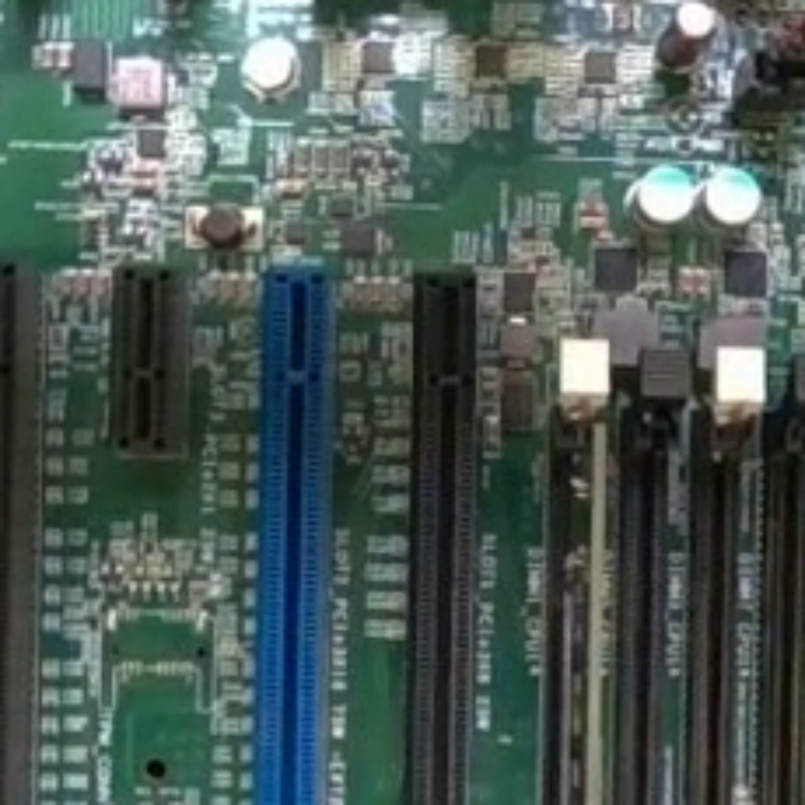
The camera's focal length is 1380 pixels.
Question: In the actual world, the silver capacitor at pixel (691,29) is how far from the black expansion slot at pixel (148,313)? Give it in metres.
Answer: 0.084 metres

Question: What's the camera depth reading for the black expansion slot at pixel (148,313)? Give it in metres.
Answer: 0.189 metres

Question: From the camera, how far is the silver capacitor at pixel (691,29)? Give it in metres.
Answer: 0.189 metres

